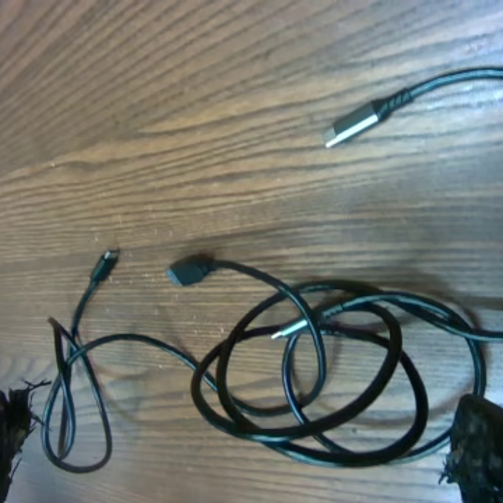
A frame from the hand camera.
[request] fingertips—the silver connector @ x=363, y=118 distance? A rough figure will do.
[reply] Around 16 centimetres
